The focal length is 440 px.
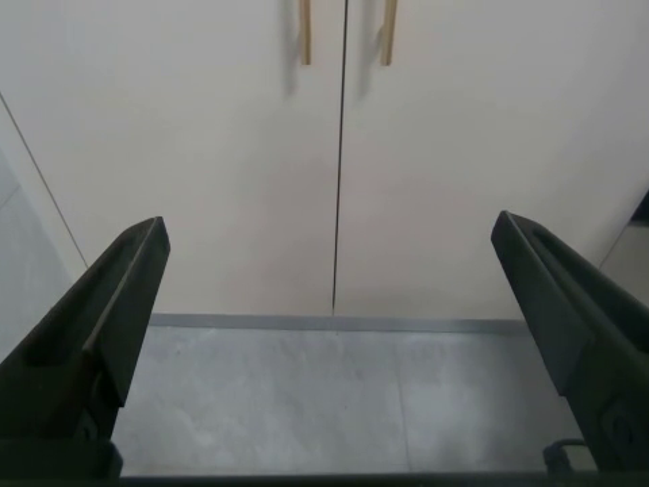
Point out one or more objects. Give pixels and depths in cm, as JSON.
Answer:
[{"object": "cabinet doors", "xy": [348, 161], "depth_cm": 52.5}]

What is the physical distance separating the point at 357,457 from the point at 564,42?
23.04 inches

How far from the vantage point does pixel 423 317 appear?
738mm

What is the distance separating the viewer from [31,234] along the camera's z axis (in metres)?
0.566

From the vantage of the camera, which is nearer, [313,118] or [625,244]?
[313,118]

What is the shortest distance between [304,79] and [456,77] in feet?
0.499

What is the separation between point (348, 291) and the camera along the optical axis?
0.691m

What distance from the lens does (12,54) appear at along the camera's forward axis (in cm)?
43.4

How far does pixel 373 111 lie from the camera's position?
0.481m

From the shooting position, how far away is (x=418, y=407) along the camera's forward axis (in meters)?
0.718

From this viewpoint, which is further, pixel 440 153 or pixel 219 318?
pixel 219 318

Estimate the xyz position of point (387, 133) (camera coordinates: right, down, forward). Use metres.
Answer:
(0.069, -0.122, 0.500)

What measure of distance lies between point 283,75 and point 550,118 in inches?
11.32

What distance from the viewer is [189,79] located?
453 mm

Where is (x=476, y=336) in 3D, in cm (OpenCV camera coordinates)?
(27.4, 16.8, 81.7)

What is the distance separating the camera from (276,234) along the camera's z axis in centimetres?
60.6

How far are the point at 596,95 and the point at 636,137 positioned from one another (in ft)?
0.261

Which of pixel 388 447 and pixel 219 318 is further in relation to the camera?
pixel 219 318
